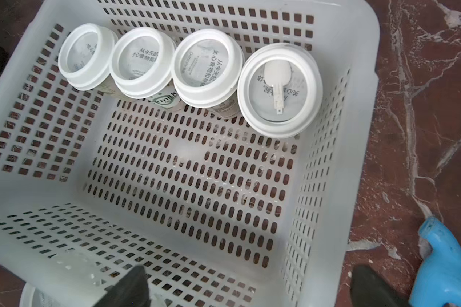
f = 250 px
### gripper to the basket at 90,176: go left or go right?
left

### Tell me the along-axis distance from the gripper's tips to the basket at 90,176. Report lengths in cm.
20.3

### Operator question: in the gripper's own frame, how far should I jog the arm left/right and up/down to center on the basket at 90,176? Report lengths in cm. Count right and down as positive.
(-20.9, 9.7)

